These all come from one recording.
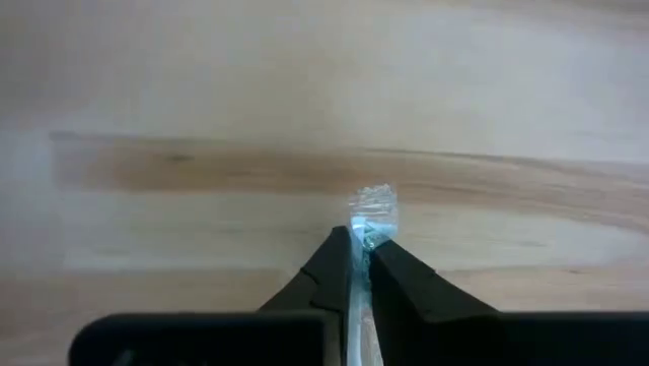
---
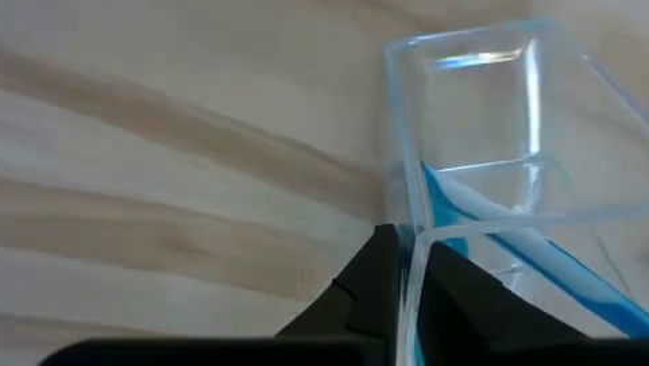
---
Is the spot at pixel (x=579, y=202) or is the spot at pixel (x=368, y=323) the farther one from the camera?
The spot at pixel (x=579, y=202).
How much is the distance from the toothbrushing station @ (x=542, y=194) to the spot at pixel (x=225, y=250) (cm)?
14.2 cm.
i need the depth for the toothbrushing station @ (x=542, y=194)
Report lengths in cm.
18.8 cm.
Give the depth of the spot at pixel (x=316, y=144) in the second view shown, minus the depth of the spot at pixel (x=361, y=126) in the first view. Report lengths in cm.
4.6 cm.
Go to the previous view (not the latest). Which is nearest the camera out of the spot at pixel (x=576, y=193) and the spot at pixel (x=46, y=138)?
The spot at pixel (x=46, y=138).
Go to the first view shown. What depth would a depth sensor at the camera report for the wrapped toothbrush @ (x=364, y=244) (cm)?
10.0 cm.
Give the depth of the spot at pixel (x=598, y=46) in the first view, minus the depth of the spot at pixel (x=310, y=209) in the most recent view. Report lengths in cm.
-6.2 cm.
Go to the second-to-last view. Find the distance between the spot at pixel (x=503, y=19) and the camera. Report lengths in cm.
11.1 cm.
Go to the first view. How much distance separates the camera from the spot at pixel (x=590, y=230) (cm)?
13.7 cm.
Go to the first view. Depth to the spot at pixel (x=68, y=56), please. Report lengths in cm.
9.4 cm.
